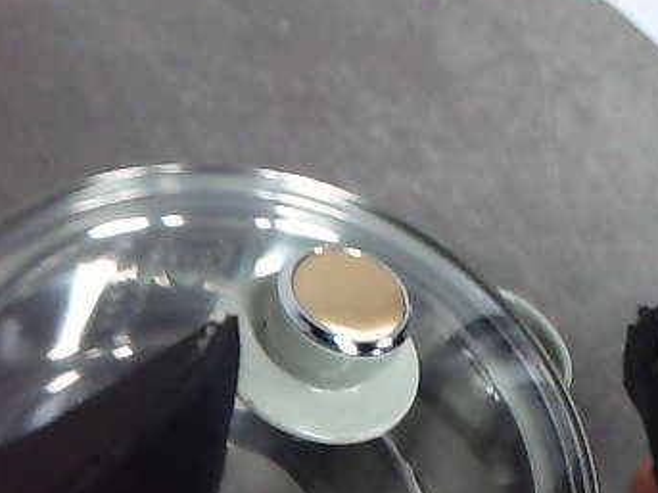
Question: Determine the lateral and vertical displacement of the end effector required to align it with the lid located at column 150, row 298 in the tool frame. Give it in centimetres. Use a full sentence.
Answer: The in-plane displacement from the gripper axis to the lid located at column 150, row 298 amounts to 11.8 centimetres left and 10.6 centimetres down.

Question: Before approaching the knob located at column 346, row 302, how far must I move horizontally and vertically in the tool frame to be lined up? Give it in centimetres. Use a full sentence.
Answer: In the gripper's frame, pointing the fingers straight at the knob located at column 346, row 302 calls for a shift of 2.9 centimetres left and 6.5 centimetres down.

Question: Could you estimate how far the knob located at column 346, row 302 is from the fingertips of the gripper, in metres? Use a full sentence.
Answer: The separation between the fingertips and the knob located at column 346, row 302 measures 0.146 metres.

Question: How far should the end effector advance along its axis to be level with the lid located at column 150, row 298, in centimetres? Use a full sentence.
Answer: Measured along the approach axis, the fingertips are short of the lid located at column 150, row 298 by 20.3 centimetres.

